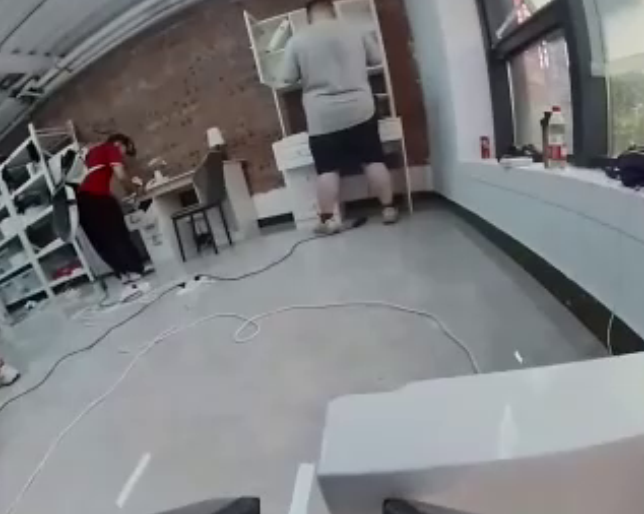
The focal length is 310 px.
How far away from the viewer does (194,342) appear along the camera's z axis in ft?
3.582

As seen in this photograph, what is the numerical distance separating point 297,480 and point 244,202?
295.9 centimetres

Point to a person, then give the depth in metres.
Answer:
[340,78], 1.961 metres

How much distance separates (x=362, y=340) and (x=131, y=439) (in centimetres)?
70.2

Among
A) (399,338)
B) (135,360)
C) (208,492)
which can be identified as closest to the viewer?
(208,492)

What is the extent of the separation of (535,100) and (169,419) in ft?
7.390

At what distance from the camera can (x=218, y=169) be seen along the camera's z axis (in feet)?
8.574

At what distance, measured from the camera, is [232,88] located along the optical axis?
3.015 metres

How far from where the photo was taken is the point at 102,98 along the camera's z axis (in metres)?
3.166

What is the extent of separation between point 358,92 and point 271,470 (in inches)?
85.42

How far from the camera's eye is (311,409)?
62.6cm

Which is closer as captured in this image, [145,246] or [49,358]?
[49,358]

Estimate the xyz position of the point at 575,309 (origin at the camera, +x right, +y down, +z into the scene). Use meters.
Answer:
(0.740, 0.107, 0.748)

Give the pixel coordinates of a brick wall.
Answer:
[208,63]

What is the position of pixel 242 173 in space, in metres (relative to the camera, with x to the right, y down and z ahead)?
(-0.796, -0.870, 3.203)

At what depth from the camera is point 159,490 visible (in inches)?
17.99

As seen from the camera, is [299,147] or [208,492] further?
[299,147]

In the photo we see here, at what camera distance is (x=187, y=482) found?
47.1 cm

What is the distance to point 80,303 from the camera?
2.335m
